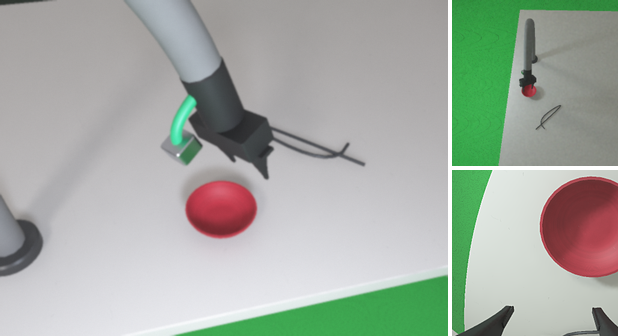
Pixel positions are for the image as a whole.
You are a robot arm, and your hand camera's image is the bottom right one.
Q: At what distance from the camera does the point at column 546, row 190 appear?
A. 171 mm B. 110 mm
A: A. 171 mm
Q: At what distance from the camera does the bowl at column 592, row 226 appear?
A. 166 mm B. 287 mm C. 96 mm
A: A. 166 mm
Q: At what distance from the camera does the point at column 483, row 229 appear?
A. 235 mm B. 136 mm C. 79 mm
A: A. 235 mm
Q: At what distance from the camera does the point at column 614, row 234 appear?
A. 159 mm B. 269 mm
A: A. 159 mm
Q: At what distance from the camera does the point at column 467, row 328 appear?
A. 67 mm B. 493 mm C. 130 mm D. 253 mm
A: B. 493 mm
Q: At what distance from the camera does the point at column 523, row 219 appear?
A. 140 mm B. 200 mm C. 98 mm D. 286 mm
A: B. 200 mm
